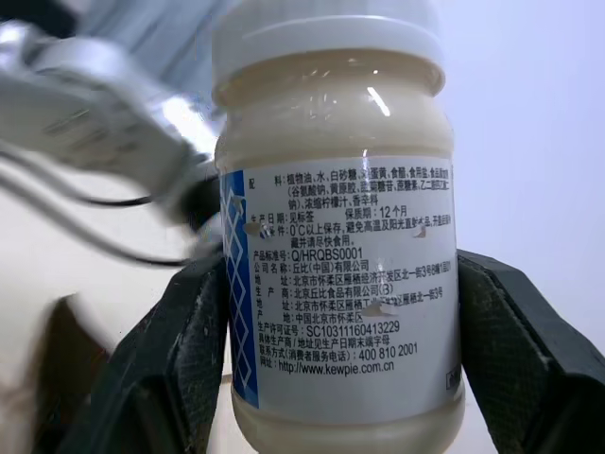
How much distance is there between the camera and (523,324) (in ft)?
0.207

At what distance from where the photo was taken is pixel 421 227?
0.071 meters

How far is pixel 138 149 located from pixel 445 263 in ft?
0.584

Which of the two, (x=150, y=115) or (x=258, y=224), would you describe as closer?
(x=258, y=224)

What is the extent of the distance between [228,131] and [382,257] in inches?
1.63

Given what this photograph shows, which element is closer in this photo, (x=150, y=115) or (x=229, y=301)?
(x=229, y=301)

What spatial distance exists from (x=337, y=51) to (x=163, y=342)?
59 mm

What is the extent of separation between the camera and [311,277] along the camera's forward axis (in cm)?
6.9

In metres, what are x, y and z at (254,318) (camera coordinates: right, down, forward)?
(-0.008, 0.018, 0.075)

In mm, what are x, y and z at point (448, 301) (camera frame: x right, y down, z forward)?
(31, 15, 76)

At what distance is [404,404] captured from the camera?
71mm

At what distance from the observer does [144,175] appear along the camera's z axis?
0.213 metres

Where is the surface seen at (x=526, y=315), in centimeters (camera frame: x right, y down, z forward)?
(3.9, 1.5, 6.4)

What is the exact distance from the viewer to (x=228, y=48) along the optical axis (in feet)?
0.250

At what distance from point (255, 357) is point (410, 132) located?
0.054m

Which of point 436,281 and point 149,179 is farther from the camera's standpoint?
point 149,179

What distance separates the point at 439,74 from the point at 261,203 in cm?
4.6

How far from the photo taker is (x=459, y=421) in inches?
3.11

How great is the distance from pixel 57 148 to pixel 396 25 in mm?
192

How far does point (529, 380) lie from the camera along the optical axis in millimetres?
60

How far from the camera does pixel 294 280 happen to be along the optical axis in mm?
70
